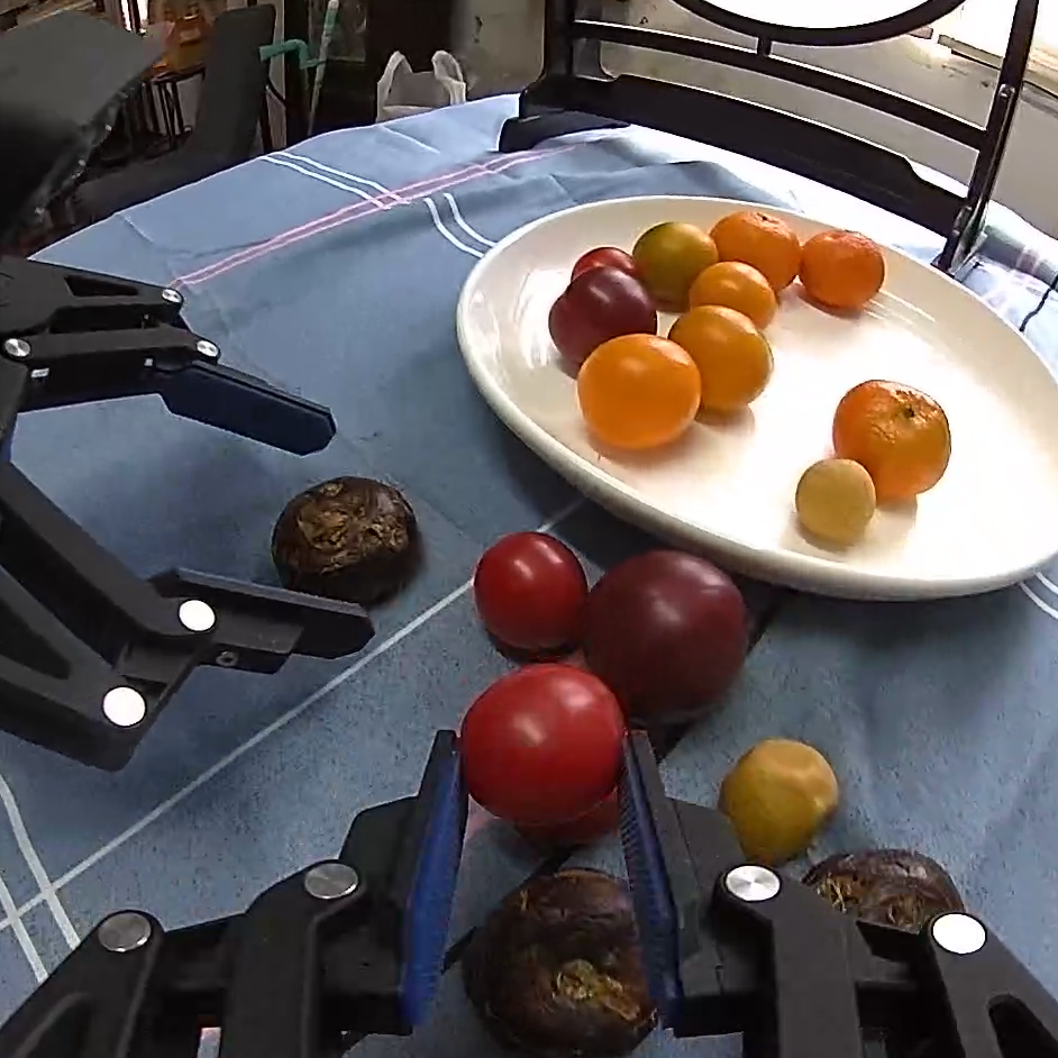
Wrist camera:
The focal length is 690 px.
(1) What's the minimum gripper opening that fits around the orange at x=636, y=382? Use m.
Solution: 0.039 m
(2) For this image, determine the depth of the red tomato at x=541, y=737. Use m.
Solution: 0.111 m
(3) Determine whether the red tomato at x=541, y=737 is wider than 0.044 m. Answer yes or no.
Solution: No
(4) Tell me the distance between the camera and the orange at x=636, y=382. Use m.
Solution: 0.203 m
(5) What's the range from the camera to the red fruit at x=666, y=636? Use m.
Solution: 0.150 m
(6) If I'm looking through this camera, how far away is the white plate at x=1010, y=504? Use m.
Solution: 0.210 m
